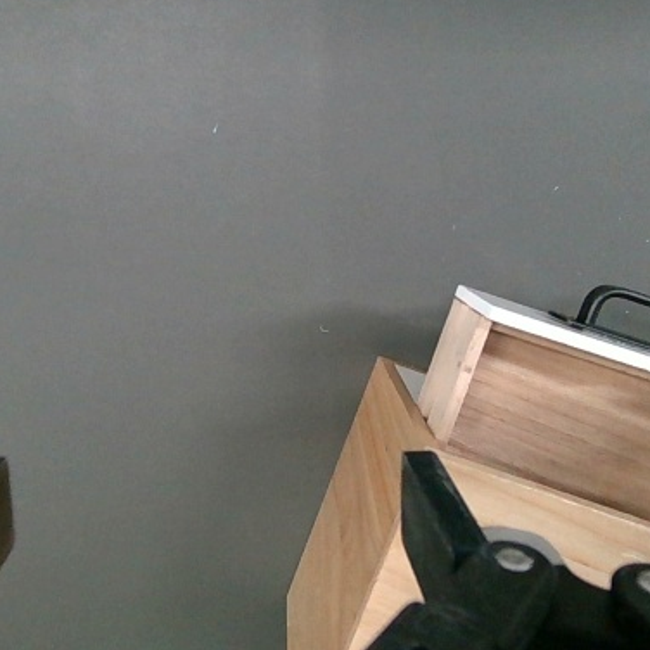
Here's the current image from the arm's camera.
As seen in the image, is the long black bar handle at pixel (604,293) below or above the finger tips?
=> above
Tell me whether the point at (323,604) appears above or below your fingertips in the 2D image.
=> below
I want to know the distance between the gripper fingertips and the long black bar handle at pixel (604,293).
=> 39.3 centimetres
